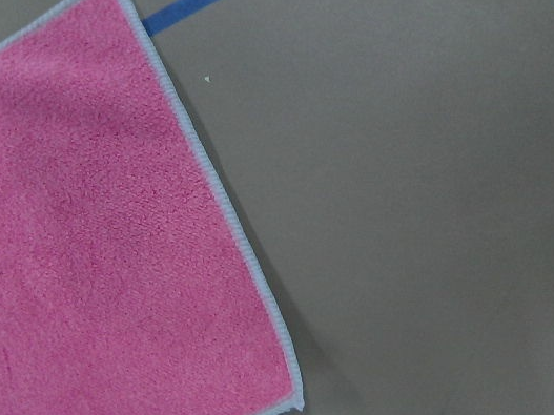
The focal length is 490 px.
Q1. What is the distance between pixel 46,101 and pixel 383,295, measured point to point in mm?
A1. ~205 mm

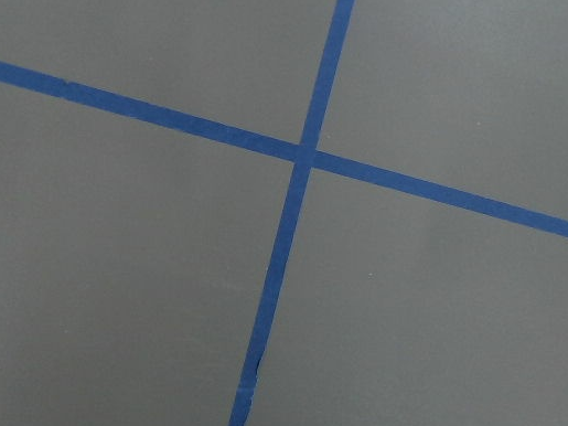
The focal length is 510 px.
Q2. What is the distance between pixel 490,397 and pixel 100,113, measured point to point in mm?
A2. ~292 mm

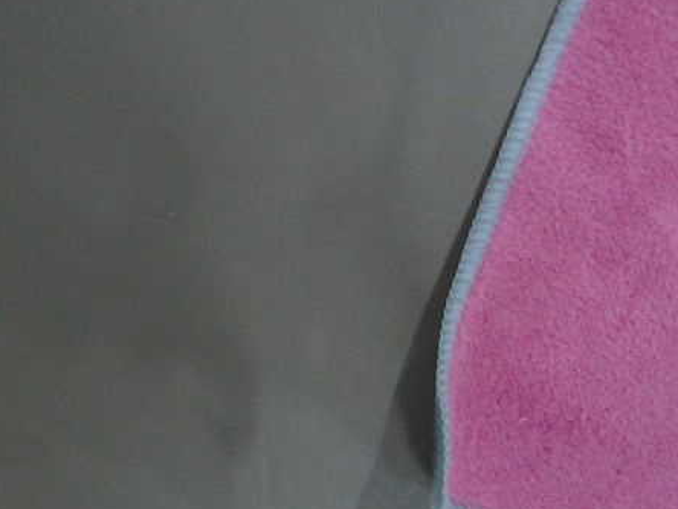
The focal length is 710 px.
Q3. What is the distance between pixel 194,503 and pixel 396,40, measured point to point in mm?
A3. ~135 mm

